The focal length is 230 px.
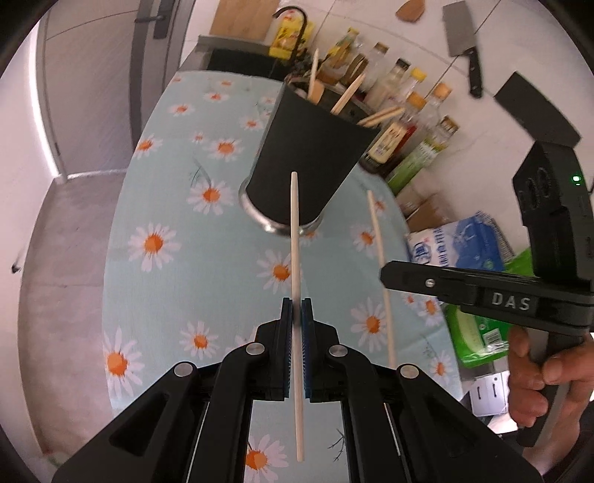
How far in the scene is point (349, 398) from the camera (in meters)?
0.06

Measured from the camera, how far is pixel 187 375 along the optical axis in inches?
2.46

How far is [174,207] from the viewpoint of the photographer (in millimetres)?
247

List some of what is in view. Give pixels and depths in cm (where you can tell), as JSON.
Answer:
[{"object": "black utensil cup", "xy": [307, 159], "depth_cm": 20.1}, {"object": "round table", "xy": [167, 193], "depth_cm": 25.2}, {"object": "cleaver", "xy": [464, 44]}, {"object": "wooden chopstick", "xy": [294, 238]}]

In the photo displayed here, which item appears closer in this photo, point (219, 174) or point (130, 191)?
point (130, 191)

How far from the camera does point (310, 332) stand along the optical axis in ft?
0.30

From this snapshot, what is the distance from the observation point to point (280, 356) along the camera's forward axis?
79mm

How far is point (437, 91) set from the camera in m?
0.31

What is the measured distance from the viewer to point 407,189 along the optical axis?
0.40 m

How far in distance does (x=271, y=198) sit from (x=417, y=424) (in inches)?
9.53

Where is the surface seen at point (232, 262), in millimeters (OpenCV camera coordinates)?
(-72, 15, 244)

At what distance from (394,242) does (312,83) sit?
28.0cm

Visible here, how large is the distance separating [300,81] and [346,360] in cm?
25.1

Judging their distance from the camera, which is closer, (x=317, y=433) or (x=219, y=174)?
(x=317, y=433)

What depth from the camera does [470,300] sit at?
8.8 cm

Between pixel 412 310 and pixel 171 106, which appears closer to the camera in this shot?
pixel 412 310

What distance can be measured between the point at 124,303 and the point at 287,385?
19.6cm

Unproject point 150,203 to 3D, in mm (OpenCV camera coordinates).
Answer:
(-182, -55, 236)
